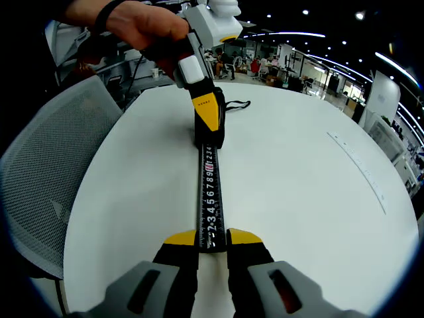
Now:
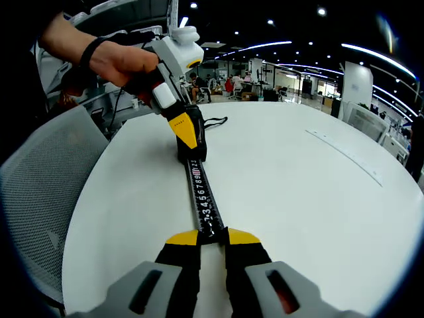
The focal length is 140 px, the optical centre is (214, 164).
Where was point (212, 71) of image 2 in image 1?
[239, 49]
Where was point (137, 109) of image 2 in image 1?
[157, 79]
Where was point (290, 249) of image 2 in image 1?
[286, 259]
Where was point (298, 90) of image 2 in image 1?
[324, 84]
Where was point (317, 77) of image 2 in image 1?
[345, 77]
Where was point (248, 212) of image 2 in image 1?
[256, 214]
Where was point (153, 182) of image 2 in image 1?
[164, 164]
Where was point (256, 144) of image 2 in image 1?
[276, 138]
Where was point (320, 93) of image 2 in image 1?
[346, 93]
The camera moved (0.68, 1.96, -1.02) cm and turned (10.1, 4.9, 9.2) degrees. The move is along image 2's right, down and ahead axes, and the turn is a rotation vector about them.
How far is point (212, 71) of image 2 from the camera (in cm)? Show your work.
Same point in image 1: (239, 49)
Lens distortion: too large to triangulate
Estimated depth ≈ 513.9 cm
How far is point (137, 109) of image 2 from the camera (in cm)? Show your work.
Same point in image 1: (157, 79)
Lens distortion: too large to triangulate
Estimated depth ≈ 95.8 cm
